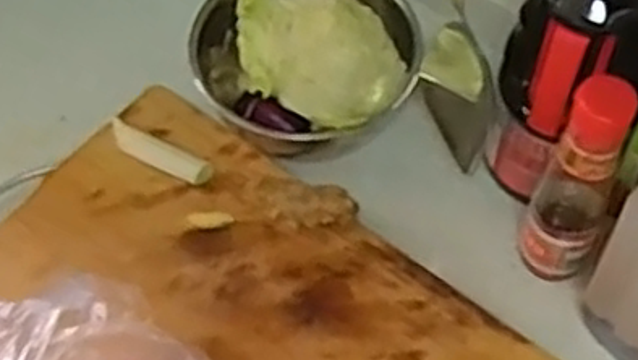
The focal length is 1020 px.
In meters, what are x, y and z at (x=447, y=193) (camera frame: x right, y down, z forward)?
(0.096, 0.010, 0.755)

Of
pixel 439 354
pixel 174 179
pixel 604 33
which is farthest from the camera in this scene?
pixel 174 179

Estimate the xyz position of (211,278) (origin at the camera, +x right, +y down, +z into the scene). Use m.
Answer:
(-0.072, 0.066, 0.699)

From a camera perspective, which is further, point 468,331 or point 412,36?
point 412,36

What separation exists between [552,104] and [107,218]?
0.32 metres

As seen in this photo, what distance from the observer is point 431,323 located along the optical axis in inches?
26.76

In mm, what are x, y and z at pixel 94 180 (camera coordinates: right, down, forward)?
(-160, 0, 743)

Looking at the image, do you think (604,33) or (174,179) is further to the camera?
(174,179)

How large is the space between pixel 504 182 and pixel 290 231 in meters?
0.16

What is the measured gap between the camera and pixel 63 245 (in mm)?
707

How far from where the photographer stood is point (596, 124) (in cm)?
57.4

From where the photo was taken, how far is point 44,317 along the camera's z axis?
60.9cm

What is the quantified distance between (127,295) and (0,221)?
0.14 meters

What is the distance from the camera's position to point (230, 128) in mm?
759

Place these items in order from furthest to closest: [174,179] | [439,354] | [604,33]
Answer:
[174,179], [439,354], [604,33]

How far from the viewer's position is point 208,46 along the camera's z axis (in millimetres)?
762

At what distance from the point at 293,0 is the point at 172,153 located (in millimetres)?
145

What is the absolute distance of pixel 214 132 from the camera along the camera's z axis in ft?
2.52

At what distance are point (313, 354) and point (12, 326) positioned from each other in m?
0.19

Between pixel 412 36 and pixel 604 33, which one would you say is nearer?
pixel 604 33

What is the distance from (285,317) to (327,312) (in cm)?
2.8

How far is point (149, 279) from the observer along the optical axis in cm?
69.0

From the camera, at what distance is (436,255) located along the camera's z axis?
2.443ft
